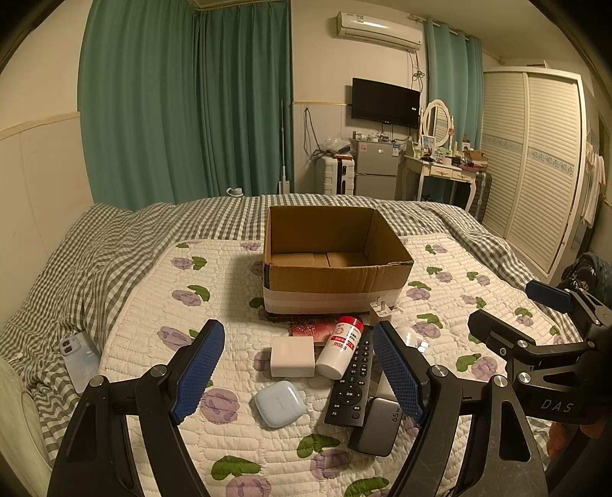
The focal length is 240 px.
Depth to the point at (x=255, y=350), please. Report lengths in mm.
290

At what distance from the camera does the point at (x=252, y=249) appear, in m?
0.512

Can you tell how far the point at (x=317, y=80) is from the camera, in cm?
178.9

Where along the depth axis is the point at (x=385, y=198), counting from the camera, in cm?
206.9

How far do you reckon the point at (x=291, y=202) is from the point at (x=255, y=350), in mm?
498

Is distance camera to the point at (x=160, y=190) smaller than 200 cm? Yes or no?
Yes

